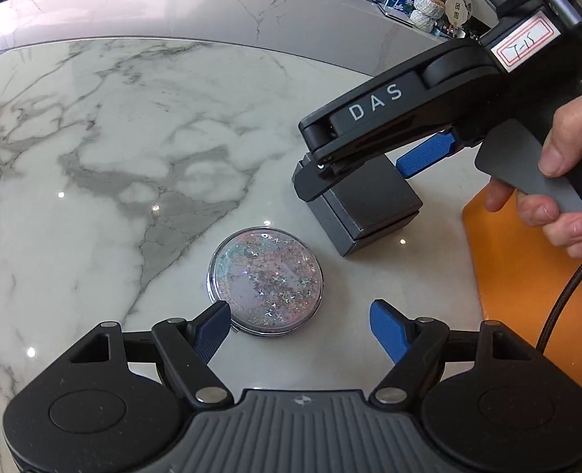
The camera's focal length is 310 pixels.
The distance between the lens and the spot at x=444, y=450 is 3.9 centimeters.
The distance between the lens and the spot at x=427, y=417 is 4.8 centimeters.
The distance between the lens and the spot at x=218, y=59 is 31.1 centimeters.
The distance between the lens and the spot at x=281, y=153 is 25.2 centimeters.
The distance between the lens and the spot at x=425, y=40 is 104.6 centimeters.
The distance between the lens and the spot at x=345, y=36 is 107.7 centimeters.
